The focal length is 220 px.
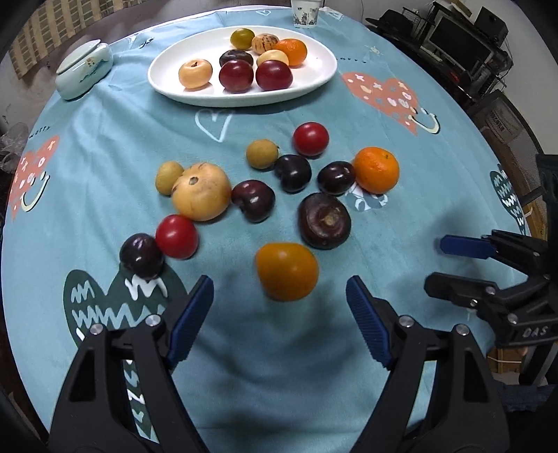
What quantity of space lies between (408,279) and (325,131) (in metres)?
0.149

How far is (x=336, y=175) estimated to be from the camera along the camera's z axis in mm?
162

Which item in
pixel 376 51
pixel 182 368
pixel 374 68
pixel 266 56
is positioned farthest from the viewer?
pixel 376 51

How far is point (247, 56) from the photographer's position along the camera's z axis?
21.2 centimetres

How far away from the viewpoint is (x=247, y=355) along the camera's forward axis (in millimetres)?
123

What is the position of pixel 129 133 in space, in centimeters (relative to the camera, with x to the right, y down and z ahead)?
(-16.5, -9.6, 18.0)

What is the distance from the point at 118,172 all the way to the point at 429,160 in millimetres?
354

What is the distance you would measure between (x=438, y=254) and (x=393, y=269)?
2.50 inches

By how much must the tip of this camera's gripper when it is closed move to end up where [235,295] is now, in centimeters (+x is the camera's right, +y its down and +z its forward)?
(-3.0, 1.7, 0.9)

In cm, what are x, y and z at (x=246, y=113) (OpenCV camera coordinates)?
(-3.3, -10.8, 19.4)

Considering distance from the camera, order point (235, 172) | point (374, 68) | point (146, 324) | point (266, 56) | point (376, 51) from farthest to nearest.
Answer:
1. point (376, 51)
2. point (374, 68)
3. point (266, 56)
4. point (235, 172)
5. point (146, 324)

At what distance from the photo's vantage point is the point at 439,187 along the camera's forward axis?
201 millimetres

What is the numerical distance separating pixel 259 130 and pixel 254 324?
6.57 inches

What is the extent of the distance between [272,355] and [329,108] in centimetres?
24.6

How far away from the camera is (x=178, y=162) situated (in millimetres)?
172

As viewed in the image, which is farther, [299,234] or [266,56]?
[266,56]

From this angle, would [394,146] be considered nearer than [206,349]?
No

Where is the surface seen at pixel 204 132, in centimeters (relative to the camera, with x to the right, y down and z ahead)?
(-7.2, -8.6, 18.6)

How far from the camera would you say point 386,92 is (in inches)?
10.03

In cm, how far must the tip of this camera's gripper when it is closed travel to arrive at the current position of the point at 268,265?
1.2

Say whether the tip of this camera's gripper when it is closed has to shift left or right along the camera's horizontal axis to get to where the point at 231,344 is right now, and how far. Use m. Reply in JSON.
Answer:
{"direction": "left", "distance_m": 0.032}

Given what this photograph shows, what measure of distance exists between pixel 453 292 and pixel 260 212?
0.468ft

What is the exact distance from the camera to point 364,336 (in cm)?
8.4

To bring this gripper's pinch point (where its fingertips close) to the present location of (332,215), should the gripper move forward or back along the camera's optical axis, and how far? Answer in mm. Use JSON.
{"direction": "forward", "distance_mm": 21}

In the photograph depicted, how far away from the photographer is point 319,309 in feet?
0.464

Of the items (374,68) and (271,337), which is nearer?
(271,337)

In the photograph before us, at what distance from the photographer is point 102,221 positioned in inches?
5.63
